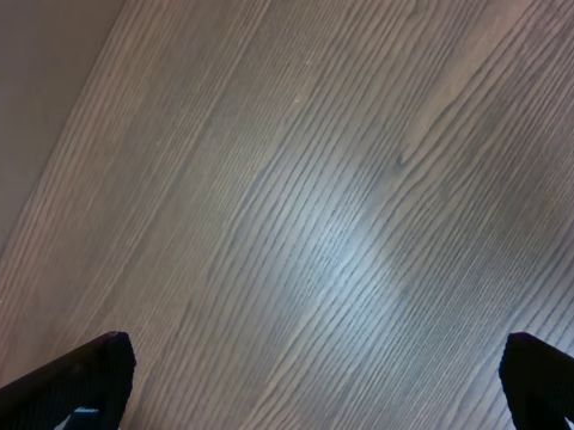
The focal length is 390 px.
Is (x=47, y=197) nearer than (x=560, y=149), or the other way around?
(x=560, y=149)

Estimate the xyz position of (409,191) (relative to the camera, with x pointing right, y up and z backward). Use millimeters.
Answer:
(121, 23, -375)

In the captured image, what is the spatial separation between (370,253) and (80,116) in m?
0.382

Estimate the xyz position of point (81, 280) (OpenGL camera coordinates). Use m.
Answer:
(-0.246, -0.079, -0.482)

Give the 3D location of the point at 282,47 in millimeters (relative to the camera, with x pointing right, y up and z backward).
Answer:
(-4, 179, -413)

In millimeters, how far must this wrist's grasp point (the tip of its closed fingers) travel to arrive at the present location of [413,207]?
306

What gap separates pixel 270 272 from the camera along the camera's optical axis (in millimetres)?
415

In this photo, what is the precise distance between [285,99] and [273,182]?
0.290 feet

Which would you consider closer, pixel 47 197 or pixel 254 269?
pixel 254 269

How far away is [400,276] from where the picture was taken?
0.377 meters

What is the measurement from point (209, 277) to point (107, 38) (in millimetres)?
312

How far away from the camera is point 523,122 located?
0.346m

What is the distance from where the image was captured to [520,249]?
34.6 cm

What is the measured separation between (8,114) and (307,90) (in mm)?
318

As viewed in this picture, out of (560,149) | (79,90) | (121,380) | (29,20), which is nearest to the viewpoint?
(121,380)

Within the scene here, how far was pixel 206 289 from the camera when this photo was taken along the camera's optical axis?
43.6 cm

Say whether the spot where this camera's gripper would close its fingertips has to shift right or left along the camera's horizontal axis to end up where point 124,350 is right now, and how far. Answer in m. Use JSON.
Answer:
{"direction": "left", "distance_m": 0.046}

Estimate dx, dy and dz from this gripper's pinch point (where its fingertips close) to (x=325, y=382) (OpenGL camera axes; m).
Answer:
(0.035, -0.139, -0.303)

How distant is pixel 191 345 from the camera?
1.446ft

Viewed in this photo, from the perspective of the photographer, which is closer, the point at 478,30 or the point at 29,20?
the point at 478,30

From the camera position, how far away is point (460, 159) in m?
0.362

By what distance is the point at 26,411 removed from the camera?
0.216 ft

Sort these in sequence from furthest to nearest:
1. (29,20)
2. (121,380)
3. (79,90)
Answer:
(79,90)
(29,20)
(121,380)

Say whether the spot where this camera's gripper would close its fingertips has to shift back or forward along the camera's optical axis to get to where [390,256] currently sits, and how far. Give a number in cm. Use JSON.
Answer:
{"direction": "forward", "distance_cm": 28.5}

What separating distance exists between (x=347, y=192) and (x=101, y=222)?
29.6 cm

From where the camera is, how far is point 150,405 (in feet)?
1.493

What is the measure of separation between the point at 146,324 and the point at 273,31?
35.7 cm
